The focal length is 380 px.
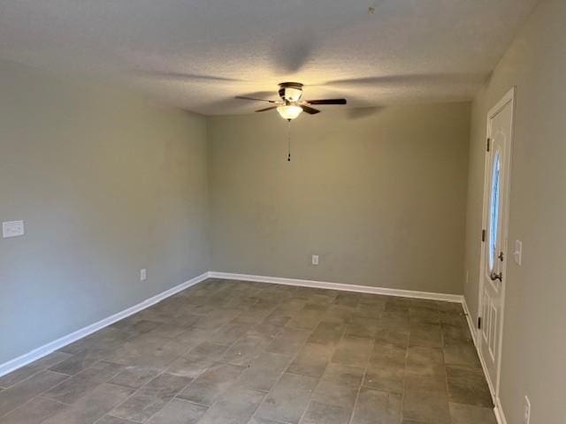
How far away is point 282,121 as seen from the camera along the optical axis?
5141mm

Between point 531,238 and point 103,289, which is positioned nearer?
point 531,238

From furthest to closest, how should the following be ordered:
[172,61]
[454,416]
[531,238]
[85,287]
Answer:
[85,287]
[172,61]
[454,416]
[531,238]

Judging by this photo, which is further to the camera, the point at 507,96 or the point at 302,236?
the point at 302,236

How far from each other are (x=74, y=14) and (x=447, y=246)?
4.31 m

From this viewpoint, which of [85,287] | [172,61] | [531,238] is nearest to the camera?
[531,238]

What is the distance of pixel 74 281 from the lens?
11.5 ft

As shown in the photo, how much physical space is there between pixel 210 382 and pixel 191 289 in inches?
94.6

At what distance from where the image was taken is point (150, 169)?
4398 millimetres

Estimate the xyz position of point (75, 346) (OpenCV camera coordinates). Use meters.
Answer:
(-1.84, 1.19, 3.38)

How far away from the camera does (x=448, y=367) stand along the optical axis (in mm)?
3037

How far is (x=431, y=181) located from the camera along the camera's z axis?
15.1ft

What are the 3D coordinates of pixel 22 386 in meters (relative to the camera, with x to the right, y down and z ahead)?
(-1.87, 1.25, 2.74)

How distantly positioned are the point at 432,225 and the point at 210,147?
3.18m

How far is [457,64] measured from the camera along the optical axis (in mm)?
2967

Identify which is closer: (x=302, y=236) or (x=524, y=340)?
(x=524, y=340)

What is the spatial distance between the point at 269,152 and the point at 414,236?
7.21ft

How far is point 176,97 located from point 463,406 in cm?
383

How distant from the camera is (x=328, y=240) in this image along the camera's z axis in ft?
16.7

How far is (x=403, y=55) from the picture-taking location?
273 cm

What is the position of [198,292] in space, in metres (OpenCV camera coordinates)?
(-1.09, 1.05, 4.95)

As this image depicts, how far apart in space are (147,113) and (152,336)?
240cm

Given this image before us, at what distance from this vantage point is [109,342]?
3.47m
